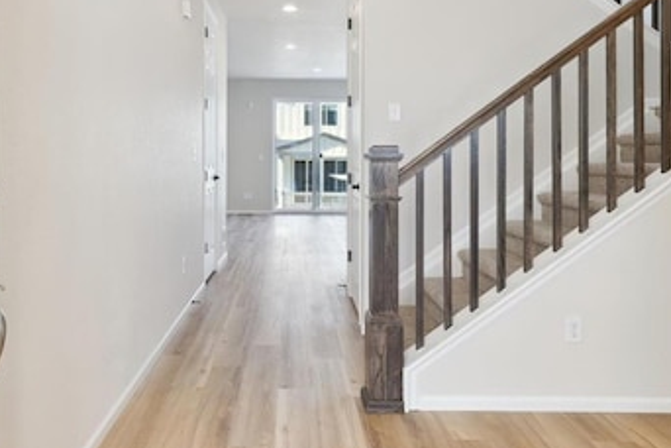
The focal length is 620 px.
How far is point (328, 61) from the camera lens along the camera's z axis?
9.79 m

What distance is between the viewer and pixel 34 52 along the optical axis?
63.9 inches

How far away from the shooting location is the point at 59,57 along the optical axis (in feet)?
5.90

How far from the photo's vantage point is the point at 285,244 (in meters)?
7.94

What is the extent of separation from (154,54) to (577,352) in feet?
8.02

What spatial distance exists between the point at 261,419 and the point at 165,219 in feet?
4.39

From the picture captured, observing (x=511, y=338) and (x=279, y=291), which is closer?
(x=511, y=338)

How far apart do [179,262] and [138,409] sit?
4.62 ft

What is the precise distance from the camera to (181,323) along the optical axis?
400cm

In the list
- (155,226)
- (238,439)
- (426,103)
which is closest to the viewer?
(238,439)

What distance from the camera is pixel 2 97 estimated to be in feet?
4.74

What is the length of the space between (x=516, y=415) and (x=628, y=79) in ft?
7.81

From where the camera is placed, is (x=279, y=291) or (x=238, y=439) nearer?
(x=238, y=439)

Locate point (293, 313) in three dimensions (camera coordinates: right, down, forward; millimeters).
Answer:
(-315, 628, 4464)

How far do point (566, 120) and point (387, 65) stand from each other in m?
1.19

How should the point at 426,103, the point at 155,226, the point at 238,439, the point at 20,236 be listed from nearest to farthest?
the point at 20,236, the point at 238,439, the point at 155,226, the point at 426,103

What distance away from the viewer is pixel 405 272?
4007mm

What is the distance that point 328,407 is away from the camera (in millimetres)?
2779

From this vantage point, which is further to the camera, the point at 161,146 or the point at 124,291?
the point at 161,146

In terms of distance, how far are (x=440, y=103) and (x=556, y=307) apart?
1.49 m

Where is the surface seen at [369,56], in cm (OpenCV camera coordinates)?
(20, -102, 368)

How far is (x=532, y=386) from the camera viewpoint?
2833mm

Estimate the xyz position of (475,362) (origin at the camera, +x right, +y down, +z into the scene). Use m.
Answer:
(0.60, 0.60, 2.81)
